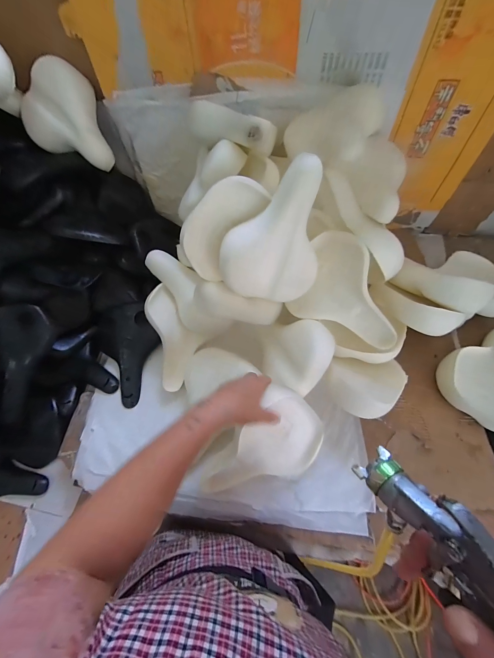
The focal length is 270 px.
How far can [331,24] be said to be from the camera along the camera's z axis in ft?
1.638

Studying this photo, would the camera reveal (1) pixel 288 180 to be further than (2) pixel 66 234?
No

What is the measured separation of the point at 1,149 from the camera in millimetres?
598

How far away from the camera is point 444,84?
0.532 metres

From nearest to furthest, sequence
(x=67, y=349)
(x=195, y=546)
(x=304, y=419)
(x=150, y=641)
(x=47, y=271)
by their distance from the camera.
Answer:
1. (x=150, y=641)
2. (x=195, y=546)
3. (x=304, y=419)
4. (x=47, y=271)
5. (x=67, y=349)

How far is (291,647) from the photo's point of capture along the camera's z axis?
21.5 cm

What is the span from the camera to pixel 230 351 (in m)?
0.629

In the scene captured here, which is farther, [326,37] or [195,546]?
[326,37]

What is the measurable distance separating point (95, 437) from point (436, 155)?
1.010 meters

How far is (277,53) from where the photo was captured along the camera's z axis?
21.83 inches

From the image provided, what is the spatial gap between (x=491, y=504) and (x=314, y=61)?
3.034 ft

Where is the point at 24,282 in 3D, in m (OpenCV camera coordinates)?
(-0.460, -0.095, 0.560)

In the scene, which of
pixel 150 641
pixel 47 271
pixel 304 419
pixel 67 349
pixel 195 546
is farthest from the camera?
pixel 67 349

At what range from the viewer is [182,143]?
0.679 metres

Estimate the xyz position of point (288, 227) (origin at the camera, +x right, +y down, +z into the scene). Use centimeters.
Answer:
(7.1, -17.3, 46.1)

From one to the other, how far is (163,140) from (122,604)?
2.788 feet

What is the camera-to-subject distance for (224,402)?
0.386 metres

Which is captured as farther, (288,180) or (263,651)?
(288,180)

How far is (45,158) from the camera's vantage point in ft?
2.253

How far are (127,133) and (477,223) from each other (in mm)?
966

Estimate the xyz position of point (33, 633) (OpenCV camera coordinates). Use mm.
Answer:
(-144, 206, 184)

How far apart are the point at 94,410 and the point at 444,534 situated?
66.4 cm

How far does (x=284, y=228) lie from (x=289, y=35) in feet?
1.331
